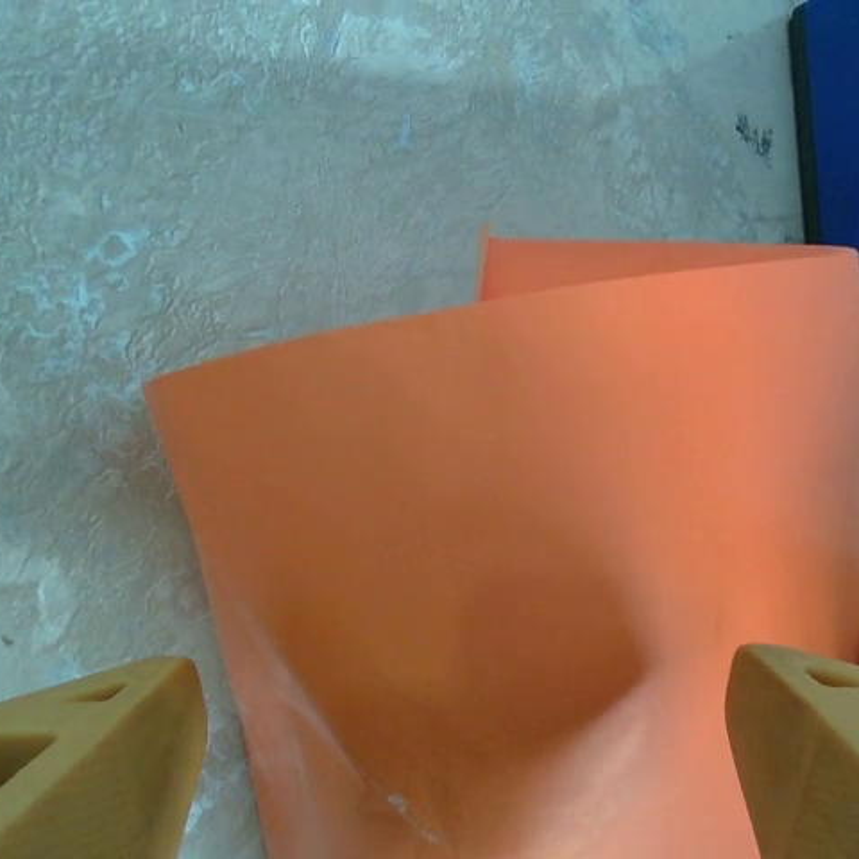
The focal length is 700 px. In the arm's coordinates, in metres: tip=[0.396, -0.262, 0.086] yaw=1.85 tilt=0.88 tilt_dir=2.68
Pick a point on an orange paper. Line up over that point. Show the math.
Orange paper: pixel (498, 528)
Where the gripper would land: (458, 679)
Offset right in the picture ≈ 0.001 m
Offset up in the picture ≈ 0.019 m
Picture right, in the arm's axes = (cos(yaw), sin(yaw)) = (cos(1.85), sin(1.85)) = (-0.276, 0.961)
Picture up, in the arm's axes = (-sin(yaw), cos(yaw)) = (-0.961, -0.276)
Move = offset right · picture right + offset up · picture up = 0.001 · (-0.276, 0.961) + 0.019 · (-0.961, -0.276) = (-0.019, -0.004) m
Target = tip + move = (0.396, -0.262) + (-0.019, -0.004) = (0.377, -0.266) m
Length of the move = √((-0.019)² + (-0.004)²) = 0.019 m
Lined up before moving (within 0.02 m)? 0.019 < 0.02, so yes
